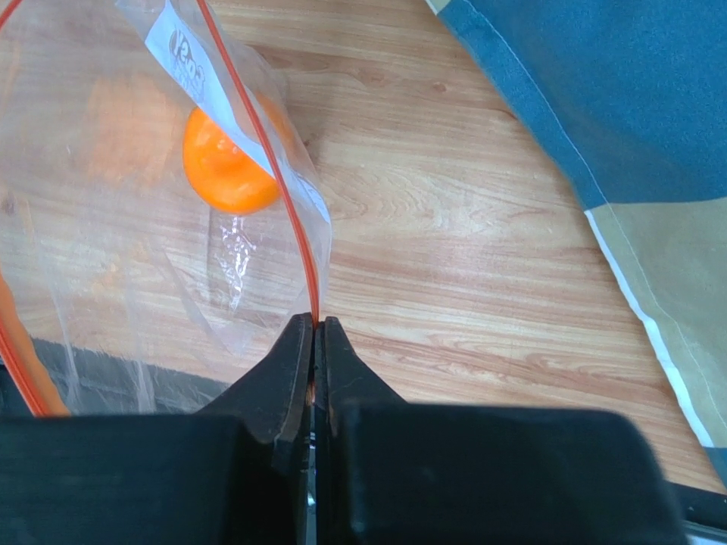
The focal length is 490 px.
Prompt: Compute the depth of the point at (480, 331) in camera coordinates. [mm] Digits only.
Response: 391

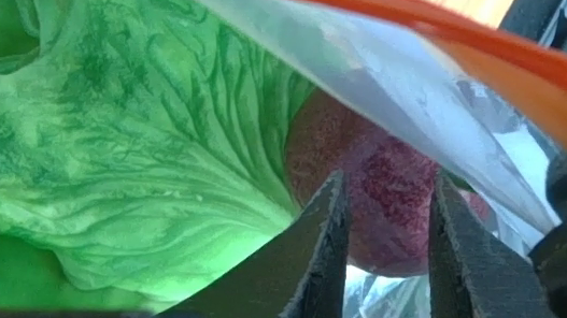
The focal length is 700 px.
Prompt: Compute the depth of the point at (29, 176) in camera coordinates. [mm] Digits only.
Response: 243

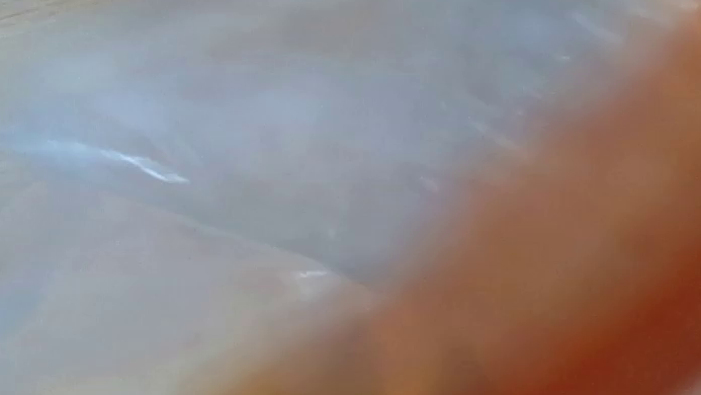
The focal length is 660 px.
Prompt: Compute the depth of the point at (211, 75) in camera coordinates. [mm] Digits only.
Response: 182

